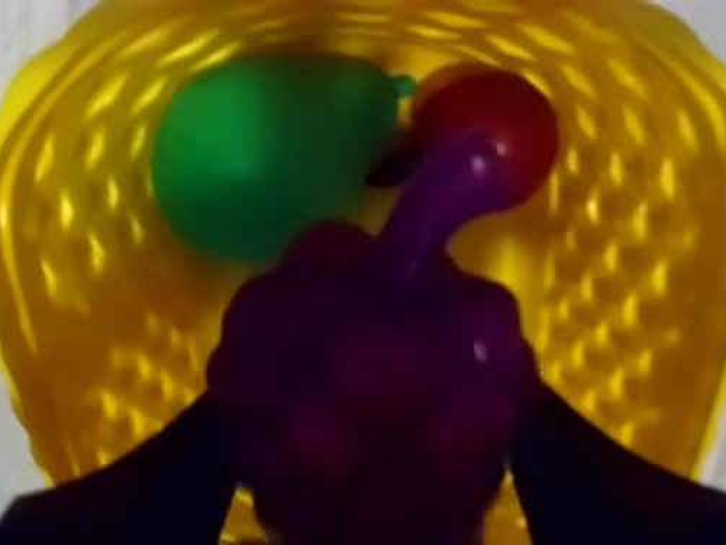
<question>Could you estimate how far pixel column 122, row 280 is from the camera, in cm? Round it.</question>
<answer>about 15cm</answer>
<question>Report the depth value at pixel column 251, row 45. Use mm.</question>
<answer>about 138mm</answer>
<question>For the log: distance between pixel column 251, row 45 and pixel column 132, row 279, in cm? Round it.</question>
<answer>about 7cm</answer>
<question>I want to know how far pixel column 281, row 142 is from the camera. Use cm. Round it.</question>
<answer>about 14cm</answer>
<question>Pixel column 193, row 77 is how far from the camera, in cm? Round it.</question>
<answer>about 14cm</answer>
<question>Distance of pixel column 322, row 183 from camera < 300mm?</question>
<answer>yes</answer>
